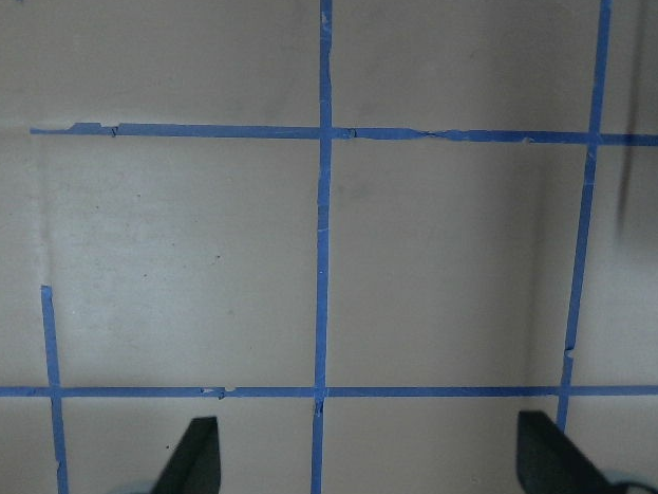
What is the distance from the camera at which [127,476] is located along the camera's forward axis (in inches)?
18.57

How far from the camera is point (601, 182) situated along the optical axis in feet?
1.444

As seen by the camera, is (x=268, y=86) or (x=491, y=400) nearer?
(x=268, y=86)

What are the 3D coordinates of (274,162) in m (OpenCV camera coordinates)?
(-0.047, -0.073, 0.425)

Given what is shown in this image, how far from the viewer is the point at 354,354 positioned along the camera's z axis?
45.9cm

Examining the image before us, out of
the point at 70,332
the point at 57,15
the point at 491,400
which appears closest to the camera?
the point at 57,15

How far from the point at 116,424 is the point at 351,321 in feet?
0.793

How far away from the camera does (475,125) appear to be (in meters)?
0.426

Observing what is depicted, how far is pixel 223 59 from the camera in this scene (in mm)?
408

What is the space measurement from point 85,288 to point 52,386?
10.1 cm

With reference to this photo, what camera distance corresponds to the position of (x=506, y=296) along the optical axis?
45.6 centimetres

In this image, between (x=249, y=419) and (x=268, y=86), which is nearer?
(x=268, y=86)

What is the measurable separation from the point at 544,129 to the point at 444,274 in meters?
0.154

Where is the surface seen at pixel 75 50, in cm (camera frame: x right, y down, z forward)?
(-20.8, -16.1, 40.2)

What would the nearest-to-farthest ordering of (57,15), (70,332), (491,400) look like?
(57,15)
(70,332)
(491,400)

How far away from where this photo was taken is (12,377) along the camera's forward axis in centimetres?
44.9

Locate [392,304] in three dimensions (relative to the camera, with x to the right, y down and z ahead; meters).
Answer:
(0.058, 0.053, 0.452)

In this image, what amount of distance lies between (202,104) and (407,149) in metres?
0.179

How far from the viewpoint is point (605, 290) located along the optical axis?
459 millimetres

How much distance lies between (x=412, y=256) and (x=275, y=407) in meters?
0.192

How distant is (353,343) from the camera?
0.457 metres

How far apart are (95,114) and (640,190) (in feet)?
1.582

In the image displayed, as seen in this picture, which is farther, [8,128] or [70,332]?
[70,332]
